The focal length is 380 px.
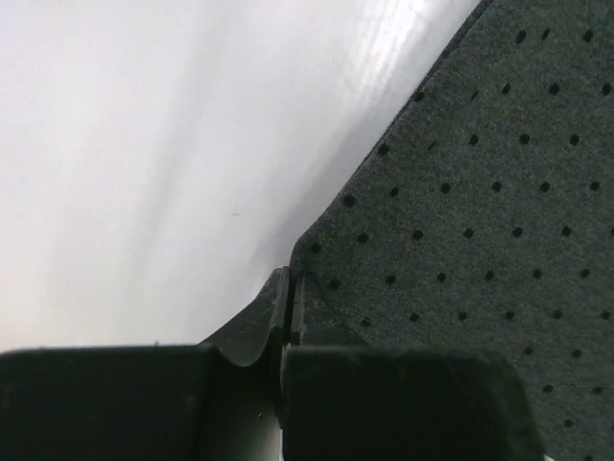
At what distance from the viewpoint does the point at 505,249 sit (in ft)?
0.497

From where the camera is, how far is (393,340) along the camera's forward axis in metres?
0.158

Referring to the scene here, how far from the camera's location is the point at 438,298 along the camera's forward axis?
0.155 metres

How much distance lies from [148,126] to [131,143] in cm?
1.1

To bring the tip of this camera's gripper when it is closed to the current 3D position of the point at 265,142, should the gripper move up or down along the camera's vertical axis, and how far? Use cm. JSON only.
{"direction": "up", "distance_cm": 5.6}

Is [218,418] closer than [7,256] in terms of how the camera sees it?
Yes

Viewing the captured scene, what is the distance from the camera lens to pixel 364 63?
5.96 inches

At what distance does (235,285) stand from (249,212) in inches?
1.39

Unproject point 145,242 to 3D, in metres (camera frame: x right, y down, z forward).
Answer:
(-0.076, 0.003, 0.173)

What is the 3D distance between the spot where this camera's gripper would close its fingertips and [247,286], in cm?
3.5

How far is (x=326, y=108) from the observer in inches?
6.14

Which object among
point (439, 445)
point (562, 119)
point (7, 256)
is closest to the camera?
point (439, 445)

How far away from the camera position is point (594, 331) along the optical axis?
0.159 m

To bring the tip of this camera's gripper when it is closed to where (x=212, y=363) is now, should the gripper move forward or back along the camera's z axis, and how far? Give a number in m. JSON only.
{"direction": "back", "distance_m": 0.110}

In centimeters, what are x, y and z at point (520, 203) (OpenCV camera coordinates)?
(8.4, -1.3, 14.8)

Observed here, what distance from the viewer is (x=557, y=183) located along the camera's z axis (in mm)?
146

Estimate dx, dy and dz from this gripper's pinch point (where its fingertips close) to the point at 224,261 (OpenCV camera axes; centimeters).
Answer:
(-3.4, -0.4, 2.4)

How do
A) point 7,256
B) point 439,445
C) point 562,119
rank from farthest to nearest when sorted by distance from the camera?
point 7,256
point 562,119
point 439,445

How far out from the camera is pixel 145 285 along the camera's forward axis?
0.177 metres

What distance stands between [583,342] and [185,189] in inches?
7.31

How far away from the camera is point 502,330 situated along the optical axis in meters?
0.158

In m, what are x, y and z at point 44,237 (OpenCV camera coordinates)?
(-0.123, 0.001, 0.173)

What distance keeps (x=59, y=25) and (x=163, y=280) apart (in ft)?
0.378

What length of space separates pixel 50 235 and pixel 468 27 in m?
0.201

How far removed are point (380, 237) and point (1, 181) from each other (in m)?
0.170

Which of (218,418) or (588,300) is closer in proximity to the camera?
(218,418)

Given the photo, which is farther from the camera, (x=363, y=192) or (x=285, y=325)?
(x=363, y=192)
